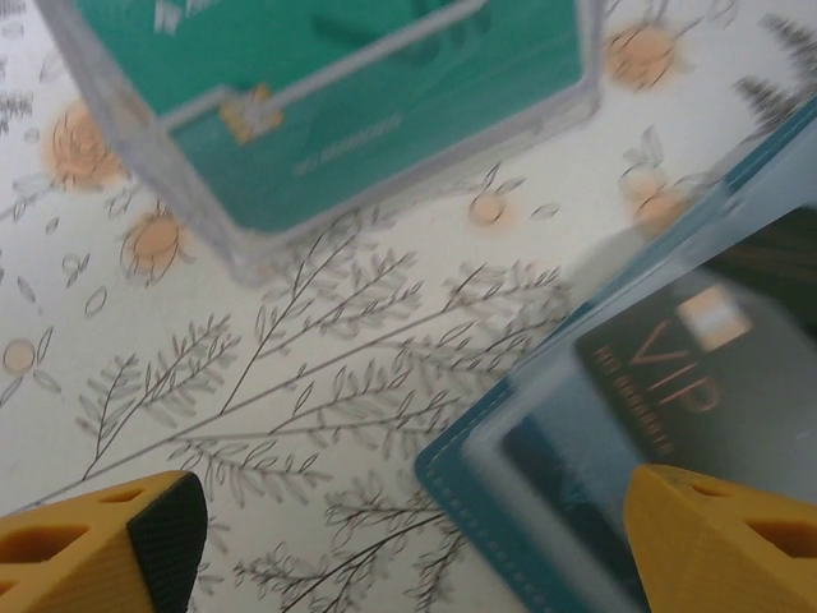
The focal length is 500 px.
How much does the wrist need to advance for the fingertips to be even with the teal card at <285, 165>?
approximately 1.8 inches
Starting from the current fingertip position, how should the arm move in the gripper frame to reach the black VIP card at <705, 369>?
2.3 inches right, then 0.7 inches up, then 0.7 inches forward
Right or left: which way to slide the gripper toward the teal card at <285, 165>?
left
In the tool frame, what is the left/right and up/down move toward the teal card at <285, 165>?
1.1 inches left, then 2.0 inches up
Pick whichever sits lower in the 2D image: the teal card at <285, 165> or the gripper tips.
the gripper tips
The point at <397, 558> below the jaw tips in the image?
yes
